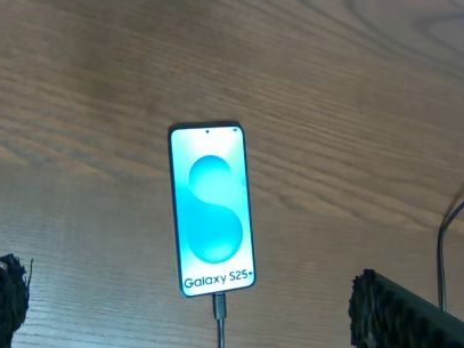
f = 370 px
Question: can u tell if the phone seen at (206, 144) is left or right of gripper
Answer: right

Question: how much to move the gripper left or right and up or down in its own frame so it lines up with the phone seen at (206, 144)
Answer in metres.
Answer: 0.017 to the right / 0.068 down

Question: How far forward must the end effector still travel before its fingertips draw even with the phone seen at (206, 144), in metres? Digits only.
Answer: 0.256

